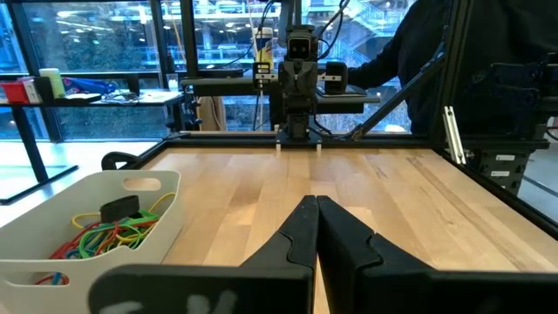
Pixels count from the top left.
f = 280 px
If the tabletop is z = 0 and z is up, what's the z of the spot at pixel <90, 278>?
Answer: 62 mm
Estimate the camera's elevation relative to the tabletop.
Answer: 245 mm
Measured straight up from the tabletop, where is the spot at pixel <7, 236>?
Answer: 73 mm
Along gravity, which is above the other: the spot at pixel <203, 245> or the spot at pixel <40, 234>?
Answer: The spot at pixel <40, 234>
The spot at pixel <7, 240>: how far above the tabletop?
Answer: 69 mm
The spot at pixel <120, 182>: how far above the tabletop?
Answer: 65 mm
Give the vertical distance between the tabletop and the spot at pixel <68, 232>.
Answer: 31 mm
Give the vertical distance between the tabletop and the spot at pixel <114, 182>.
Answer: 66 mm
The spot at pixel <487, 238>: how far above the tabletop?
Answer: 0 mm
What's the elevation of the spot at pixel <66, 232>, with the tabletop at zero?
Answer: 33 mm
